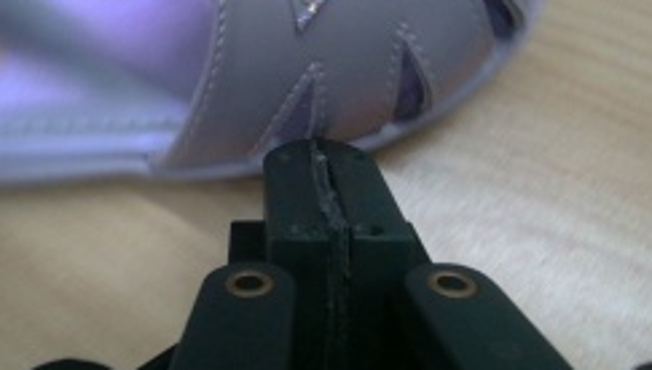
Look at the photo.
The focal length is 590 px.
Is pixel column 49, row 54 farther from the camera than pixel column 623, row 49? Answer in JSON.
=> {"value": false}
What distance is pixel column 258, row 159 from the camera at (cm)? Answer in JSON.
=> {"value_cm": 10.1}
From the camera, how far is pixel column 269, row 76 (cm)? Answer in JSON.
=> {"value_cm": 11.0}
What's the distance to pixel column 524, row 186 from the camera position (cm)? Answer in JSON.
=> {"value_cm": 12.5}
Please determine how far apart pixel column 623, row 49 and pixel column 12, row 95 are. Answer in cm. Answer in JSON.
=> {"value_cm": 13.0}
